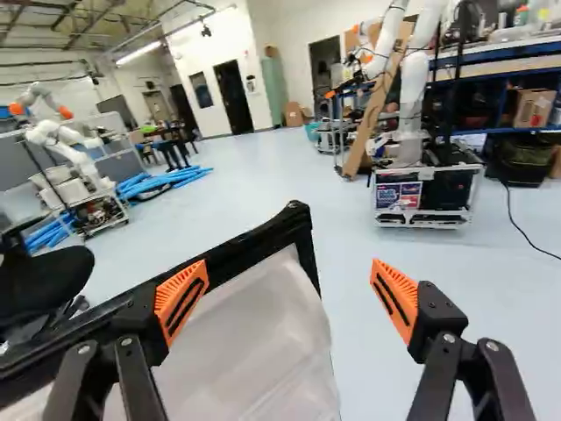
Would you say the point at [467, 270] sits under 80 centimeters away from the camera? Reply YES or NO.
NO.

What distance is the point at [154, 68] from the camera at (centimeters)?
Around 685.2 centimeters.

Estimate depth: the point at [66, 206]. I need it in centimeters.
I'd estimate 206.6 centimeters.

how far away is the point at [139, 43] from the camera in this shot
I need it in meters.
Somewhere near 6.118 meters.

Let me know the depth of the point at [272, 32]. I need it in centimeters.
Close to 590.9 centimeters.

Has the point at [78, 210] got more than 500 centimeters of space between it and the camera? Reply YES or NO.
NO.

